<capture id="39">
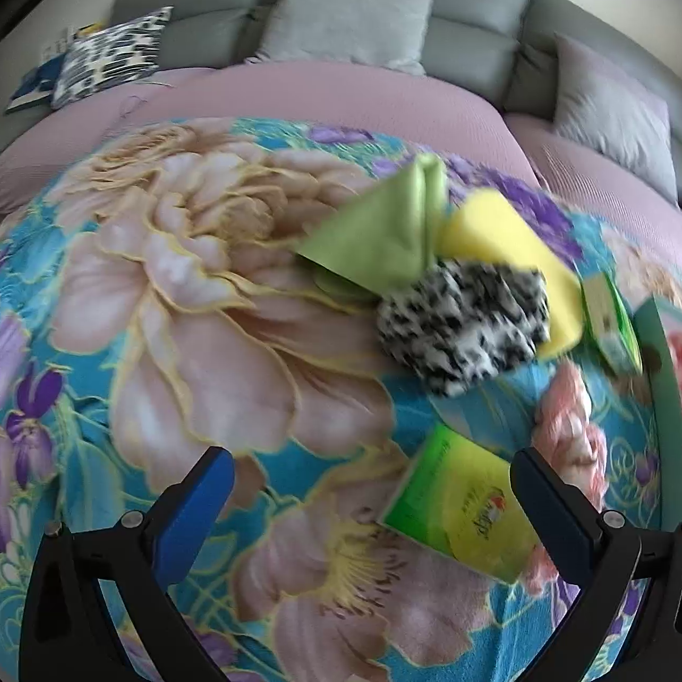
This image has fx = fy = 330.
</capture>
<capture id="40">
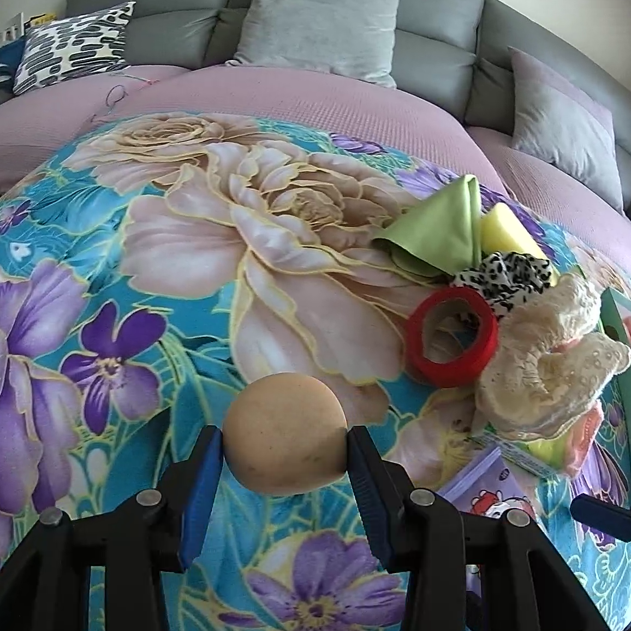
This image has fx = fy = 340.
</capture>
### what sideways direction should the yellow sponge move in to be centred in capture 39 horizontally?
left

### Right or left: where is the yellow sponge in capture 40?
right

